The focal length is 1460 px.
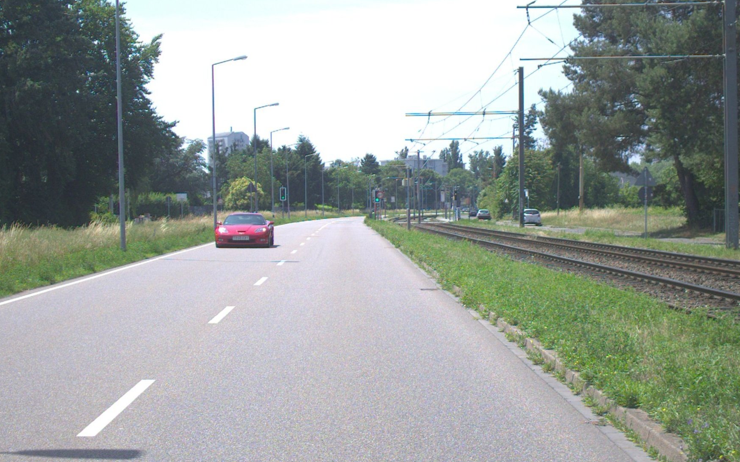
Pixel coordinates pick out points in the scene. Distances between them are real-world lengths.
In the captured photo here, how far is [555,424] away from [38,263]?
2377 centimetres

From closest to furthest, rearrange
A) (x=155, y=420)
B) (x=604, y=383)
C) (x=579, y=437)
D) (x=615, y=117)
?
1. (x=579, y=437)
2. (x=155, y=420)
3. (x=604, y=383)
4. (x=615, y=117)

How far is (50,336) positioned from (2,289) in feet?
26.3

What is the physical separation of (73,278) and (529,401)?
18650 millimetres

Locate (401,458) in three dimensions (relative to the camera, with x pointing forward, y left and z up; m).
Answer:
(8.87, -0.19, -1.37)

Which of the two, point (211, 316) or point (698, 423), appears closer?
point (698, 423)

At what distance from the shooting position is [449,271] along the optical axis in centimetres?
3028

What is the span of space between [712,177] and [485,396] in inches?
2306

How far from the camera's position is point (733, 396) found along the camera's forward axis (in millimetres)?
9478

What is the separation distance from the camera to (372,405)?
11232mm

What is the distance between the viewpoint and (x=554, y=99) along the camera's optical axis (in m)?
79.6

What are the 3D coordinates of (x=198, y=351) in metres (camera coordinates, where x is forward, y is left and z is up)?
(15.18, 1.79, -1.24)

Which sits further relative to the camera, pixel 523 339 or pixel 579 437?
pixel 523 339

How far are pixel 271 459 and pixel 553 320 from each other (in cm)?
819

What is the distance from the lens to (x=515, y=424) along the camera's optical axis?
33.6 ft

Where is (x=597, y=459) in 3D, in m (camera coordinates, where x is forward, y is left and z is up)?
(8.85, -1.37, -1.37)

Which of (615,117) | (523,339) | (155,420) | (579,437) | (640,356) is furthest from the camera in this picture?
(615,117)

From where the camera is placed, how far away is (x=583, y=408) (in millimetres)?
11078

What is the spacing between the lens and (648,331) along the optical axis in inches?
591

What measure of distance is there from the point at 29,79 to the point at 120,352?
66.7 m

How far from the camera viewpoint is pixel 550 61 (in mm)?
42701

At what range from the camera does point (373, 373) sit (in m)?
13.3

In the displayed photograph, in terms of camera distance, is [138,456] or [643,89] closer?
[138,456]
